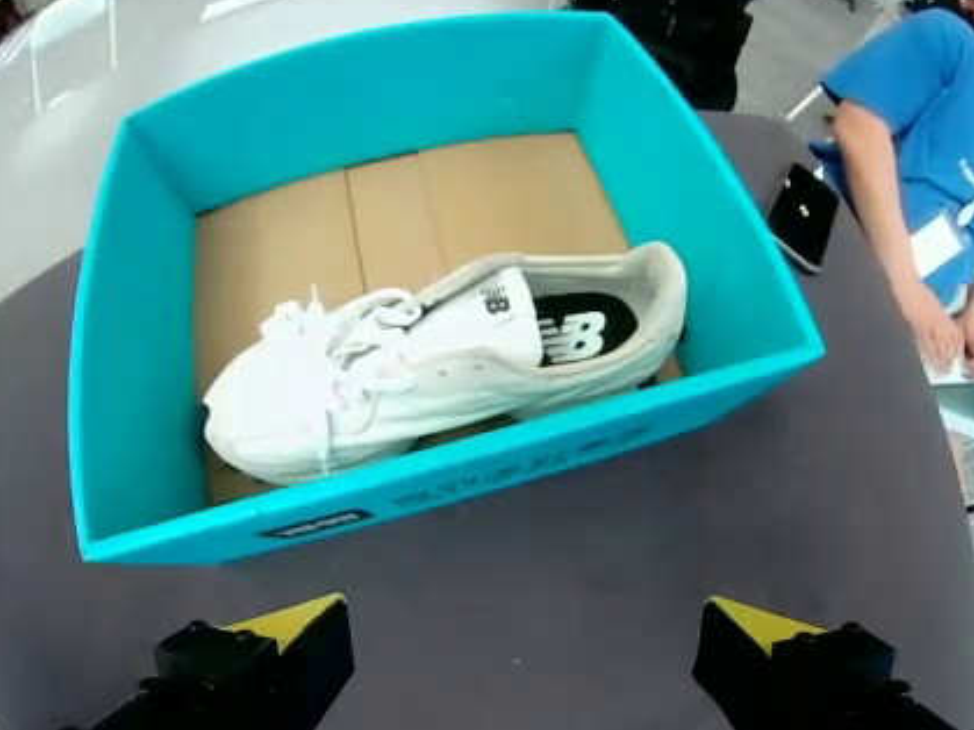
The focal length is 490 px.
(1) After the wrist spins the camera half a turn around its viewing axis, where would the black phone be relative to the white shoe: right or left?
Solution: left
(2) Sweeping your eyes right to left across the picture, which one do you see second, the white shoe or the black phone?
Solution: the white shoe
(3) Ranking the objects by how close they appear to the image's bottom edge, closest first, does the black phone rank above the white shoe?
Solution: no
